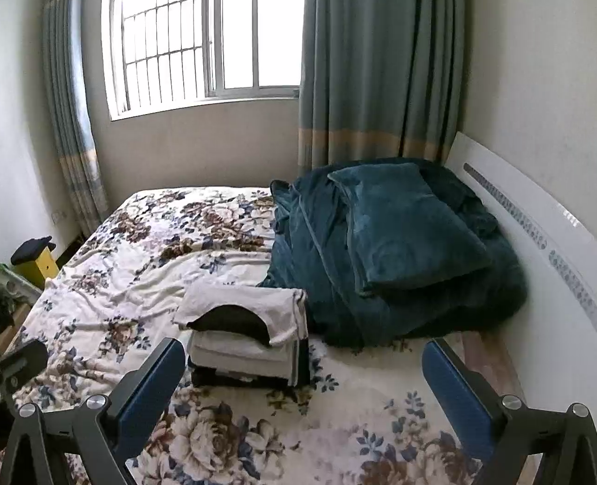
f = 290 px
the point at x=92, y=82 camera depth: 1.359 metres
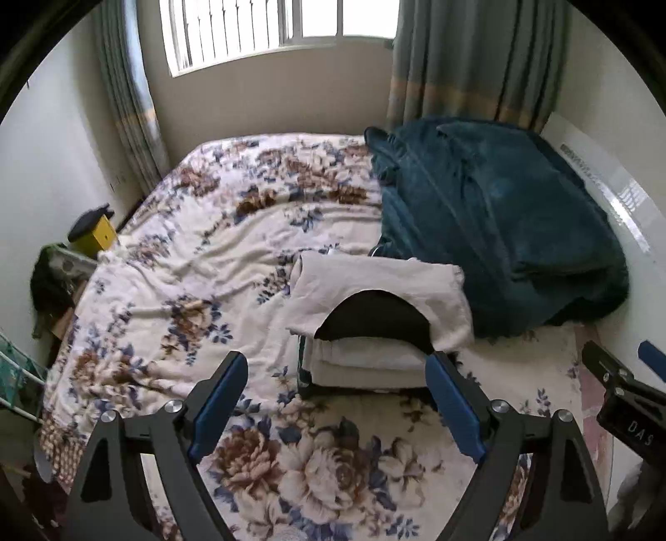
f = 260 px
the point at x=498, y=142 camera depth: 0.598 metres
